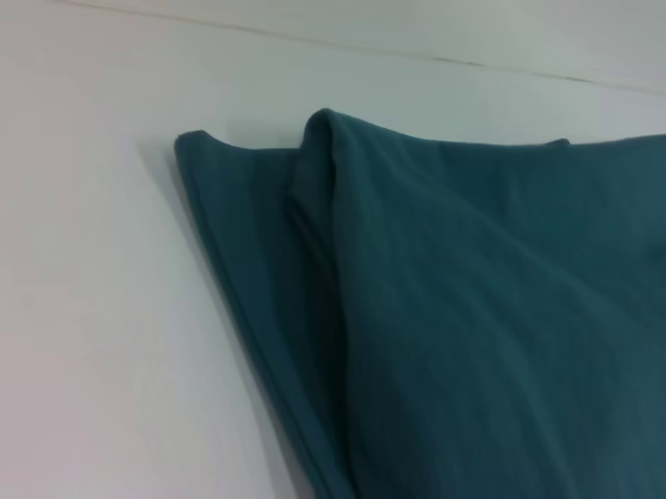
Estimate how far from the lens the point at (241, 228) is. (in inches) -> In this image, the depth of the point at (241, 228) is roughly 10.0 inches.
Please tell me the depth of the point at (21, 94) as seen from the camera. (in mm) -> The depth of the point at (21, 94) is 270 millimeters.
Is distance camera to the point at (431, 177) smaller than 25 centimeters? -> Nope
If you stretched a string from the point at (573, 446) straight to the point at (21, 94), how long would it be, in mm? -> The estimated distance from the point at (21, 94) to the point at (573, 446) is 259 millimeters.
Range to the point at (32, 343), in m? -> The point at (32, 343) has a depth from the camera of 0.204 meters.
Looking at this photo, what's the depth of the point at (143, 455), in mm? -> The point at (143, 455) has a depth from the camera of 196 millimeters.
